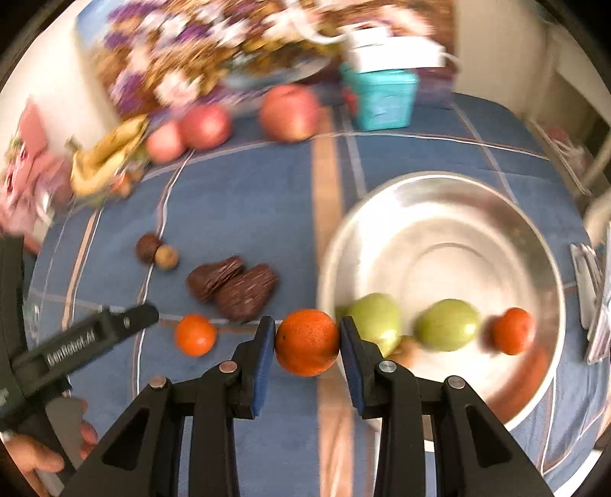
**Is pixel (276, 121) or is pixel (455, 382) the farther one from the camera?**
Pixel (276, 121)

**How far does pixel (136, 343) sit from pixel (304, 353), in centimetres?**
Roughly 21.6 cm

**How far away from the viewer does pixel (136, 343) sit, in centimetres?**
Roughly 20.0 cm

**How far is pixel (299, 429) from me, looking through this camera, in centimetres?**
Roughly 15.1 cm

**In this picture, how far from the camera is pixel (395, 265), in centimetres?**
Roughly 19.0 cm

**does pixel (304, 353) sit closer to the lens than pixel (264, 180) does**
Yes

